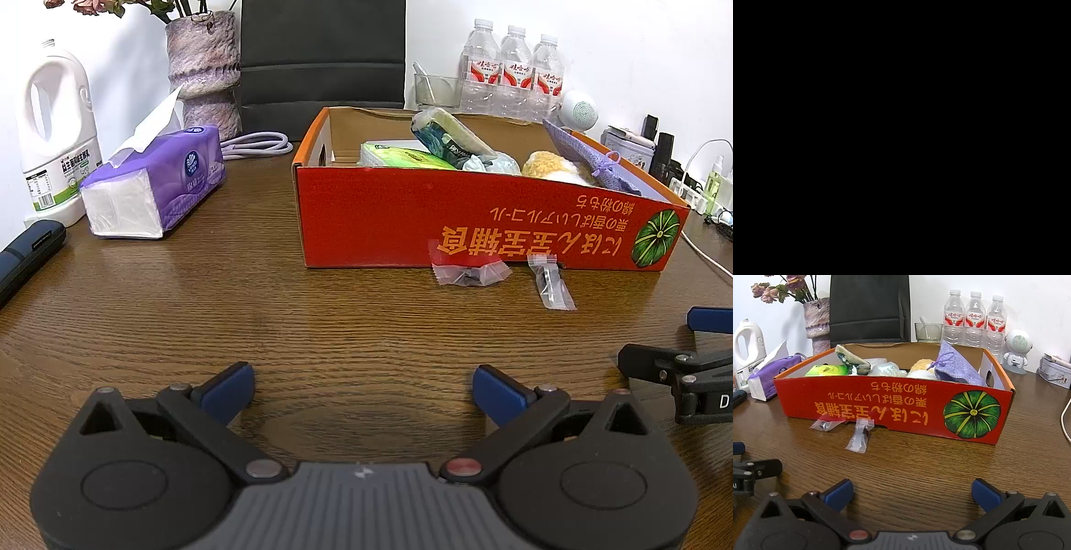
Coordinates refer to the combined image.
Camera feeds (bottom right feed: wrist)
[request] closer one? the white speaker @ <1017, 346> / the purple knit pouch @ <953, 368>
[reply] The purple knit pouch.
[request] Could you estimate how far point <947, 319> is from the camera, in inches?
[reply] Roughly 19.1 in.
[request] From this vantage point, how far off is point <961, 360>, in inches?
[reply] Roughly 9.6 in.
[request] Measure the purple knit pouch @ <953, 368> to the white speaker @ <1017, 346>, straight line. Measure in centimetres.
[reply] Roughly 37.5 cm.
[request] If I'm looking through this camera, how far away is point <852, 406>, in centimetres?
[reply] Roughly 21.7 cm.
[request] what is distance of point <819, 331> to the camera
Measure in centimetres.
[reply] Roughly 57.5 cm.
